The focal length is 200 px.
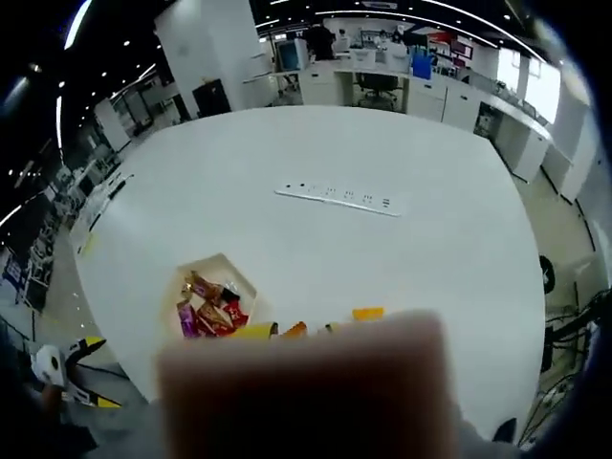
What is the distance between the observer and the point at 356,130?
611mm

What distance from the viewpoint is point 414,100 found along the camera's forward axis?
1468mm

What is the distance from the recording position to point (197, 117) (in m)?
2.390

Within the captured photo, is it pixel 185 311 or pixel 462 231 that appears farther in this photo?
pixel 462 231

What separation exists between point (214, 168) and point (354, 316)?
0.593 metres

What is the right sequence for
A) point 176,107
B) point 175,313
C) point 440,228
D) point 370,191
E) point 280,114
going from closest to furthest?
point 175,313 < point 440,228 < point 370,191 < point 280,114 < point 176,107

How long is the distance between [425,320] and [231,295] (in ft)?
1.032

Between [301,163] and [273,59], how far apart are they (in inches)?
91.06

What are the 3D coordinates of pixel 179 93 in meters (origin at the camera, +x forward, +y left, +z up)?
(2.148, 1.958, 2.181)

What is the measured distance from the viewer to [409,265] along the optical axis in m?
0.313

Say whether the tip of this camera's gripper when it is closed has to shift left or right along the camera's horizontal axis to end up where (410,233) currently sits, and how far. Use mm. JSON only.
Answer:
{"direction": "right", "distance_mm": 190}

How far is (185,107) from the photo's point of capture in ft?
7.628

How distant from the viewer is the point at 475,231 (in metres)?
0.321

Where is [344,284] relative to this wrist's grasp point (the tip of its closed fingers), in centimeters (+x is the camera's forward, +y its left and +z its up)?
(18.8, -5.3, -2.8)

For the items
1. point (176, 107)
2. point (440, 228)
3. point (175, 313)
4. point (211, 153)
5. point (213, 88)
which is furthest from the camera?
point (176, 107)

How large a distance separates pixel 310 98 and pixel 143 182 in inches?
75.35

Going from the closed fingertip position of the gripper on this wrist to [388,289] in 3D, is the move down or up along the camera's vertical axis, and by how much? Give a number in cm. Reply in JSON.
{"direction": "down", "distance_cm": 3.5}

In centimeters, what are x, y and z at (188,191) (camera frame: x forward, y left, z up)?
(54.8, 35.9, 12.7)

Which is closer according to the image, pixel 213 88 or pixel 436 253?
pixel 436 253

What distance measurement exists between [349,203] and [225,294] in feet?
0.981

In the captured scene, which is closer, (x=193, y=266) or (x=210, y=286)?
(x=210, y=286)

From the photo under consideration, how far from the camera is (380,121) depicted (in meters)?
0.642

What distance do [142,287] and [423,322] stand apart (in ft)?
1.923

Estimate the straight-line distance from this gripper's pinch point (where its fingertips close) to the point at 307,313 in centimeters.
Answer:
18.3

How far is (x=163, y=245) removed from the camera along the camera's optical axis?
0.431 metres

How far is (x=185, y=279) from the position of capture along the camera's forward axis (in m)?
0.345

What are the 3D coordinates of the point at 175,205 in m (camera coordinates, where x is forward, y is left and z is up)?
(0.521, 0.390, 0.084)
